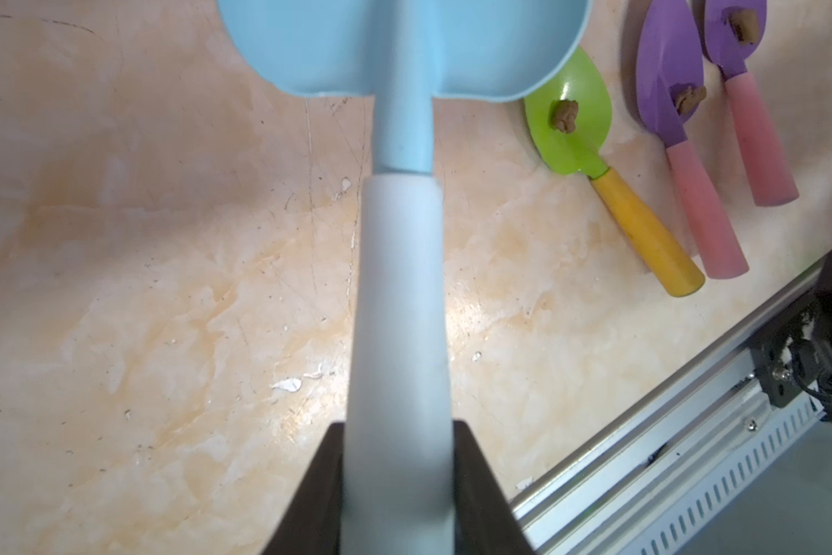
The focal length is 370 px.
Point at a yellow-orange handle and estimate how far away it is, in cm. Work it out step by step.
Pixel: (681, 278)
Edge pixels: (601, 176), (692, 292)
Size in the image = sqrt((692 - 601)^2 + (292 - 176)^2) = 147 px
True size: about 10.0 cm
Depth = focal length * true size / size in the image = 370 * 10.0 / 147 = 25.2 cm
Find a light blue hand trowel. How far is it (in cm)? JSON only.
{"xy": [409, 5], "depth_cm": 8.4}
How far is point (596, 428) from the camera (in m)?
0.29
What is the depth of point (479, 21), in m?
0.09
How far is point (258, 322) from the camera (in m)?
0.22
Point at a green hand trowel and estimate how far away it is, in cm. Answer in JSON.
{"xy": [567, 149], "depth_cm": 26.9}
